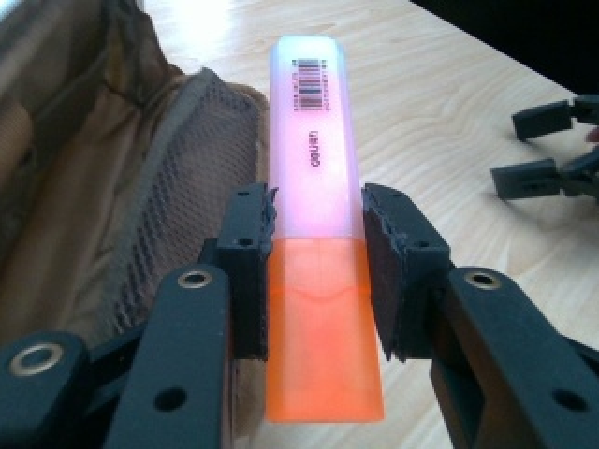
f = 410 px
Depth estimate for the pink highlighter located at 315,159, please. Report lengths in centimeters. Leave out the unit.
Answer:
10.1
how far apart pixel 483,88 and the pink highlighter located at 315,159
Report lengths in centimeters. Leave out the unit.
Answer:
37.1
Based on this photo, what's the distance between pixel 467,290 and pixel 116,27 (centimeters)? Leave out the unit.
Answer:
23.3
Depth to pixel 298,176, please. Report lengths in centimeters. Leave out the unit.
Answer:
9.8
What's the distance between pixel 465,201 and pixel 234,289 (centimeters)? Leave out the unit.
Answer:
24.9
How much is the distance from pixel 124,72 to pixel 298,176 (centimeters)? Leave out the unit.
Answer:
20.2
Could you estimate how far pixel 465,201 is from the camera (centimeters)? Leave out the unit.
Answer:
28.9
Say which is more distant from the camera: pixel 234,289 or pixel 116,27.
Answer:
pixel 116,27
